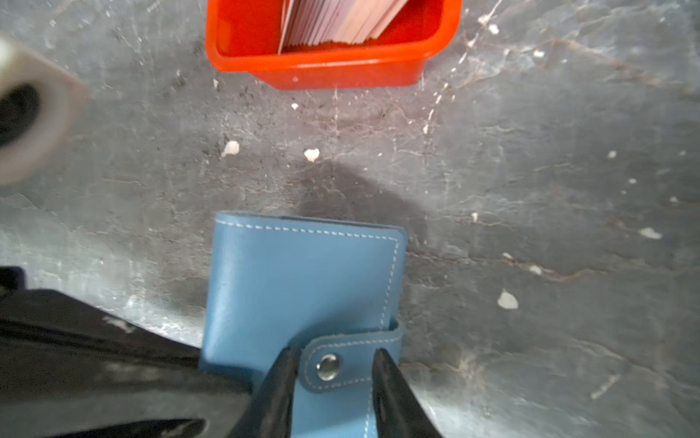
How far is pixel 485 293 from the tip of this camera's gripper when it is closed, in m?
0.074

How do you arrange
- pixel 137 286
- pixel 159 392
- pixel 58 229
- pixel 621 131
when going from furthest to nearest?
pixel 58 229, pixel 137 286, pixel 621 131, pixel 159 392

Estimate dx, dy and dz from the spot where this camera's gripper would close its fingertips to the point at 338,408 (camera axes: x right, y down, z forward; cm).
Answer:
(0.2, 1.8, 0.1)

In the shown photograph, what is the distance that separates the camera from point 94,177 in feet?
0.585

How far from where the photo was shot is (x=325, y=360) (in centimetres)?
8.9

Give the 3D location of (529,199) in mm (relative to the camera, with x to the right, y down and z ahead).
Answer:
(84, -8, 106)

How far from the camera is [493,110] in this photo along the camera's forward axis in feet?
0.357

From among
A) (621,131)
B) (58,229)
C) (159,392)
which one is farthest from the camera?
(58,229)

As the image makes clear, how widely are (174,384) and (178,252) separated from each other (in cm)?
10.1

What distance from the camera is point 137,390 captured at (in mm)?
70

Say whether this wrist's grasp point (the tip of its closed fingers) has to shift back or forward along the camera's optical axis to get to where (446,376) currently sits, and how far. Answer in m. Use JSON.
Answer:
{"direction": "forward", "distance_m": 0.021}

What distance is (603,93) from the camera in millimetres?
98

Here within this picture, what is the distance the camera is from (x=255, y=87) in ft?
0.462

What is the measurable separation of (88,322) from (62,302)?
0.039 feet

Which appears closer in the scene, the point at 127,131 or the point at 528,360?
the point at 528,360

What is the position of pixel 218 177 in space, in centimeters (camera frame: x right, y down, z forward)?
(-7.0, -2.4, 14.9)

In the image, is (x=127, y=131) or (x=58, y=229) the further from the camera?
(x=58, y=229)

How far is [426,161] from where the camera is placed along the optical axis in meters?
0.117

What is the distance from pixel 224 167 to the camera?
14.7cm

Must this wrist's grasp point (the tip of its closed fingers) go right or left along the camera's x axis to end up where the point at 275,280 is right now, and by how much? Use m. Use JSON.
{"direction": "left", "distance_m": 0.020}

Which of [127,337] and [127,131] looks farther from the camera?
[127,131]

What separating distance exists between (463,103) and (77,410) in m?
0.164

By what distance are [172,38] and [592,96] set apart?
22.5cm

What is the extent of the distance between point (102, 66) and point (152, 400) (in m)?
0.215

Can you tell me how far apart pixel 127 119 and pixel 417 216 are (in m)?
0.200

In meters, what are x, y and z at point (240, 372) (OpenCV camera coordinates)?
(-0.034, 0.052, 0.088)

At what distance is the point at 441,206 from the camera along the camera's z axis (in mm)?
115
